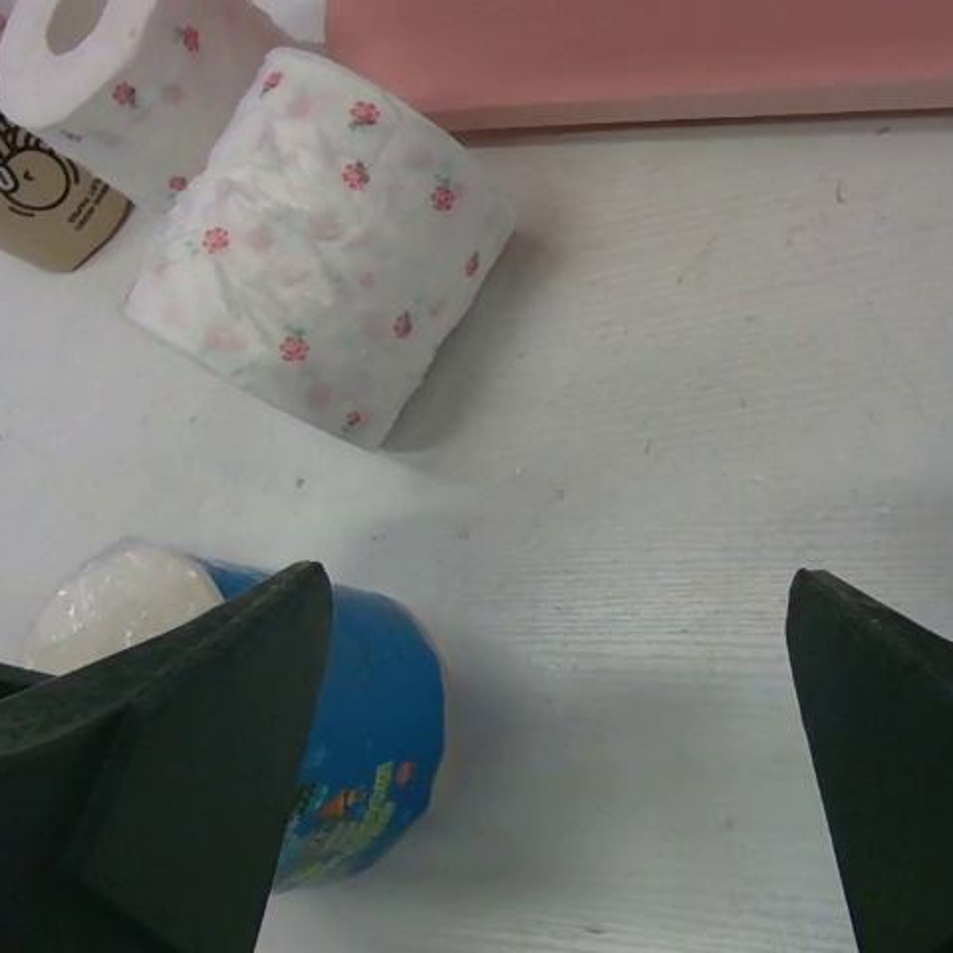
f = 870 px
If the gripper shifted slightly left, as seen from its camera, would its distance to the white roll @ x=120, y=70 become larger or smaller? smaller
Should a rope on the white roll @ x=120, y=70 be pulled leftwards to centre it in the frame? no
